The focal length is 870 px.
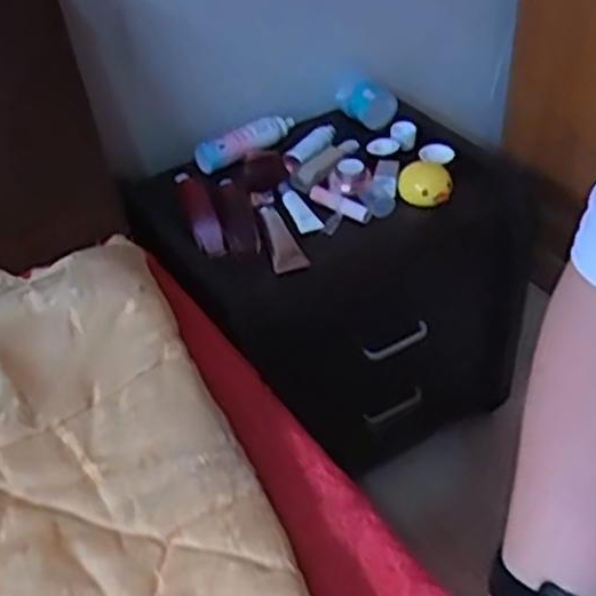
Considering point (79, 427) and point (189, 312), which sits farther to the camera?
point (189, 312)

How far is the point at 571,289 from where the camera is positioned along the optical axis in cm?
43.2

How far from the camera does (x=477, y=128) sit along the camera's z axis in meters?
1.566

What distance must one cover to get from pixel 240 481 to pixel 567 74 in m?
0.941

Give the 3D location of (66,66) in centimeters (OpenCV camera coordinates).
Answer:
(-29.6, -29.6, 110.2)

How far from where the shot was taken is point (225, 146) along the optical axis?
1.223 meters

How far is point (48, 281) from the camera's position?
85.9 centimetres

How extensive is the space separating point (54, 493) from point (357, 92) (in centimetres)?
82.8

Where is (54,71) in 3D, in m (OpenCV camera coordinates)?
(-0.304, -0.282, 1.075)

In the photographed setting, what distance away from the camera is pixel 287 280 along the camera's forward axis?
3.519 ft

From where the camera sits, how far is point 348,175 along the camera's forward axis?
118.5cm

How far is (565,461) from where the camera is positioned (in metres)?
0.442

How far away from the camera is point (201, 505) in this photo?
707 millimetres

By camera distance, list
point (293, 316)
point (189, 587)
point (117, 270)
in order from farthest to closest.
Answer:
point (293, 316), point (117, 270), point (189, 587)

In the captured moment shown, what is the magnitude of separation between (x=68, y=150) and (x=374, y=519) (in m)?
0.694

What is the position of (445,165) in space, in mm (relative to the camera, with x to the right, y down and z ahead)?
(205, -184, 1204)

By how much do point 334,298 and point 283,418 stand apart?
0.971 ft

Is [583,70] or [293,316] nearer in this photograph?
[293,316]

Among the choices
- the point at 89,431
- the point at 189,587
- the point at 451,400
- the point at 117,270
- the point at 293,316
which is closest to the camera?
the point at 189,587

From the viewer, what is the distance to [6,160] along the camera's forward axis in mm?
1105

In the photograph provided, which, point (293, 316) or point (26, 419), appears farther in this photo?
point (293, 316)

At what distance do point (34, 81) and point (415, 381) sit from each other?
0.661 meters

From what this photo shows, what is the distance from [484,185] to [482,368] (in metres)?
0.296
